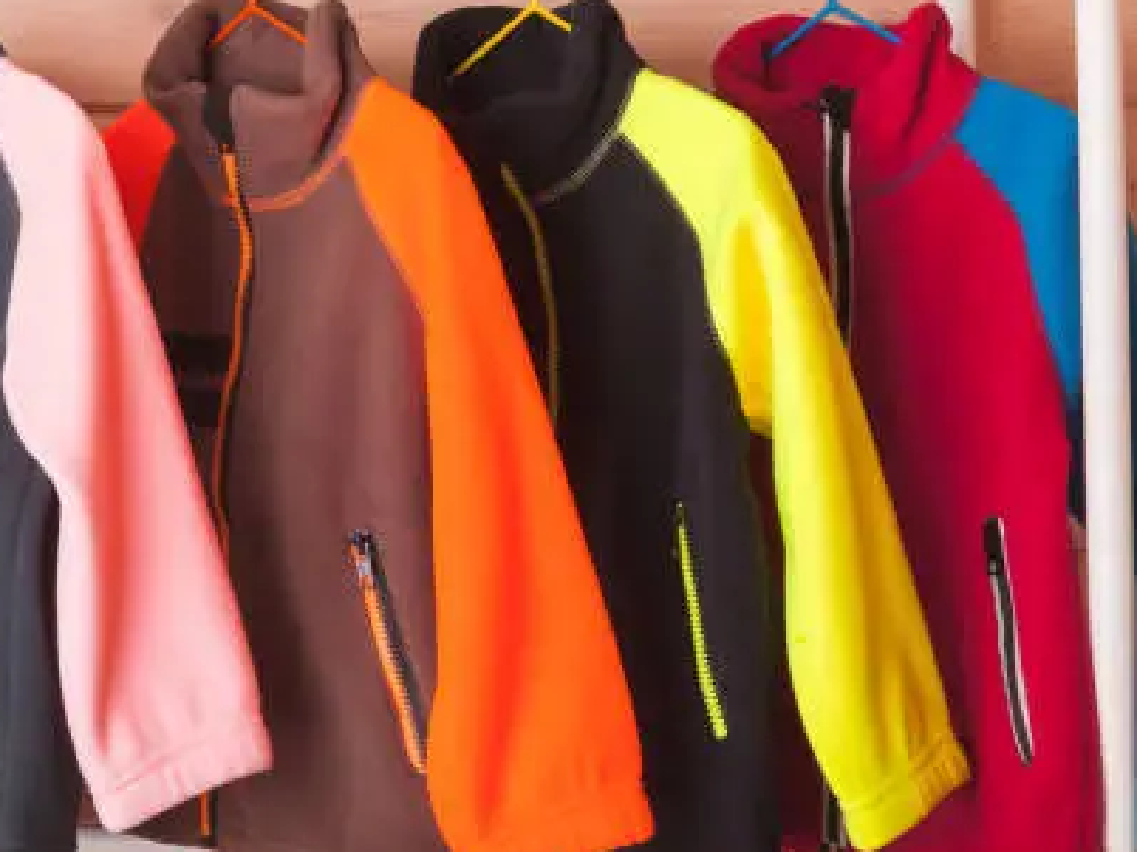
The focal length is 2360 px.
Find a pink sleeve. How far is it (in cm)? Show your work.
Position in the image: (114, 485)
Endpoints: (24, 72), (182, 796)
Span in the image = sqrt((182 - 24)**2 + (796 - 72)**2) = 741 px
Real span ~ 35.4 cm
Distance = focal length * real span / span in the image = 2360 * 35.4 / 741 = 112.7 cm
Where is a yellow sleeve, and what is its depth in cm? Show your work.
Position in the image: (815, 471)
Endpoints: (702, 97), (917, 822)
Span in the image = sqrt((917 - 702)**2 + (822 - 97)**2) = 756 px
Real span ~ 36.4 cm
Distance = focal length * real span / span in the image = 2360 * 36.4 / 756 = 113.6 cm
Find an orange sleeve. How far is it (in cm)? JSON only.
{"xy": [496, 547], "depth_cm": 111.7}
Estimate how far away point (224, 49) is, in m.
1.262
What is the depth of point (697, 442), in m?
1.168
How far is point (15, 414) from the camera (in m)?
1.128
